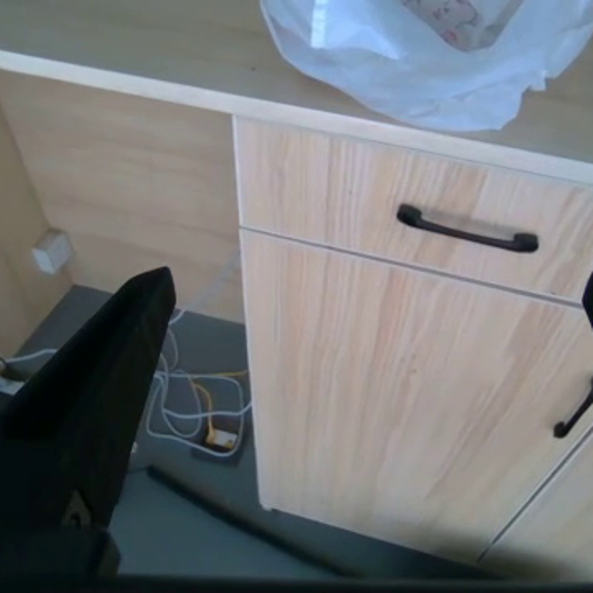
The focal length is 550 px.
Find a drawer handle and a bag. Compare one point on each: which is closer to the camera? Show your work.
Drawer handle: at (521, 244), depth ≈ 48.9 cm
Bag: at (437, 60), depth ≈ 37.6 cm
Comparison: 37.6 < 48.9
Closer: bag
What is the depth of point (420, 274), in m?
0.559
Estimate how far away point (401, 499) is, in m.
0.944
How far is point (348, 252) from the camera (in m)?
0.562
